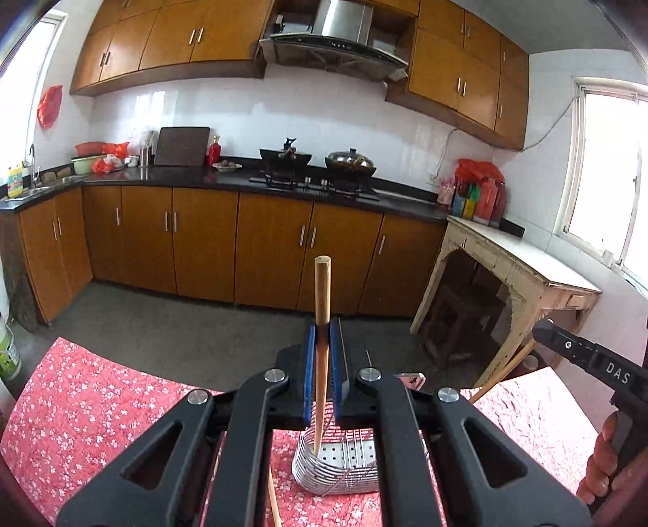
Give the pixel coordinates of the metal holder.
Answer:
[336, 466]

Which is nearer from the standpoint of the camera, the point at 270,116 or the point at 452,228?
the point at 452,228

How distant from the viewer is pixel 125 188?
3.425ft

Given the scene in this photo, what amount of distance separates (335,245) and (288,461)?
3.810 ft

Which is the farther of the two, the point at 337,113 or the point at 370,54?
the point at 337,113

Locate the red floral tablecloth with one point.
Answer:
(93, 405)

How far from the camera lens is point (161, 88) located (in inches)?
49.42

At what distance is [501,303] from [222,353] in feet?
5.09

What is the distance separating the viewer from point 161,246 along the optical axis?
4.021ft

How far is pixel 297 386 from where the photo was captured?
75 mm

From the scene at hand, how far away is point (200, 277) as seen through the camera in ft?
4.40

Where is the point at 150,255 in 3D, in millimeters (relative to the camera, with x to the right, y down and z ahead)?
(-1033, -50, 1237)

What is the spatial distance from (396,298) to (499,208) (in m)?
1.12

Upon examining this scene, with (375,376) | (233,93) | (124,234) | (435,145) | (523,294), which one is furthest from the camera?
(435,145)

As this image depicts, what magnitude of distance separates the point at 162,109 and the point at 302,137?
1146 millimetres

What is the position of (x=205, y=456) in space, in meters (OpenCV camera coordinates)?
(-0.033, 0.055, 0.049)

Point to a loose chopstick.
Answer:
(273,499)

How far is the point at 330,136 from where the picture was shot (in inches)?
62.99

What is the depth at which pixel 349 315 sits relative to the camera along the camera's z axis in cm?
160.9

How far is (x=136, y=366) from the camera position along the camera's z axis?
0.86m

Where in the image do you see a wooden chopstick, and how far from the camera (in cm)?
[322, 324], 11.8 cm
